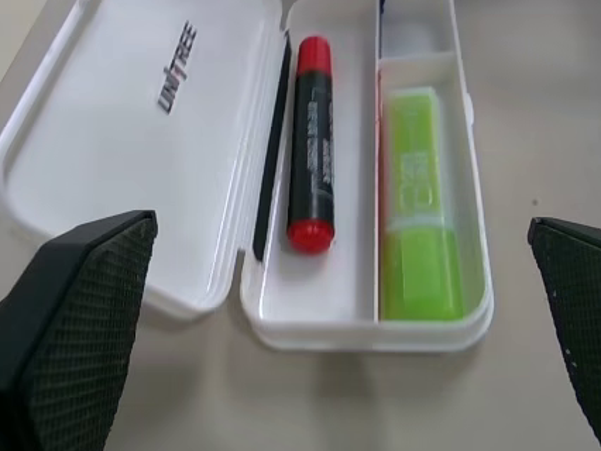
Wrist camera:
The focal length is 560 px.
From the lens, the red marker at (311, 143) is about 25.0 centimeters away.
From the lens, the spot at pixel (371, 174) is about 24.7 centimeters away.
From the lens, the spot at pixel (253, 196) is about 24.8 centimeters away.
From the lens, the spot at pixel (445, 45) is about 28.0 centimeters away.
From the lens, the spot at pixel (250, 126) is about 26.7 centimeters away.
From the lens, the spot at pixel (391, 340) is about 20.1 centimeters away.
